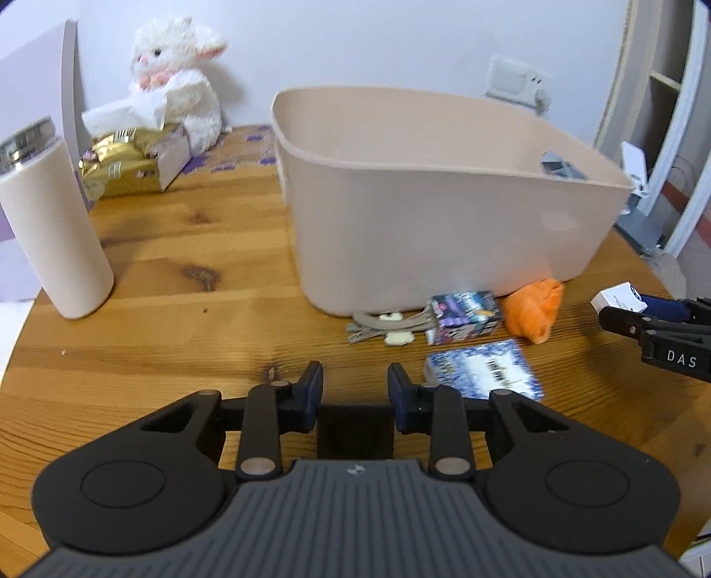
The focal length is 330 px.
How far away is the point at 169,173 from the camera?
13.72 inches

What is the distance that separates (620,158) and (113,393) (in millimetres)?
1122

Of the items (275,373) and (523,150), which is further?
(523,150)

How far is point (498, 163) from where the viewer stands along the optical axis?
36.4cm

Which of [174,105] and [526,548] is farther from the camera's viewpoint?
[174,105]

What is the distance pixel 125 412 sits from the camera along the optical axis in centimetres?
15.7

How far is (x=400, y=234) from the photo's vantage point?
0.167m

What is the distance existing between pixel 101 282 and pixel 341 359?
7.95 inches

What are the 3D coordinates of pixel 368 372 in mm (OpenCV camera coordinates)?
(7, 51, 199)

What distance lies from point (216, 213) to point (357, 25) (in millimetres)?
409

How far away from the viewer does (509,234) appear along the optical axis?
0.185 m

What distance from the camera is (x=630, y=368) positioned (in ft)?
0.685

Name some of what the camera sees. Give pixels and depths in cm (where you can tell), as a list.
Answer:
- shelf [667, 80]
- black block [356, 434]: 11.9 cm
- counter [187, 311]: 21.9 cm
- lilac panel [31, 80]
- purple-patterned mat [249, 151]: 42.6 cm

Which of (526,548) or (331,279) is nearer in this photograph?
(526,548)

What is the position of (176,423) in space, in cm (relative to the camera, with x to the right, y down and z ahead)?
(-5.2, 3.9, 7.9)

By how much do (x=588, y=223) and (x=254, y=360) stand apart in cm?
25.6

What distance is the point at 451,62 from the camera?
0.497 metres

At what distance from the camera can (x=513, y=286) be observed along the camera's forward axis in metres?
0.233
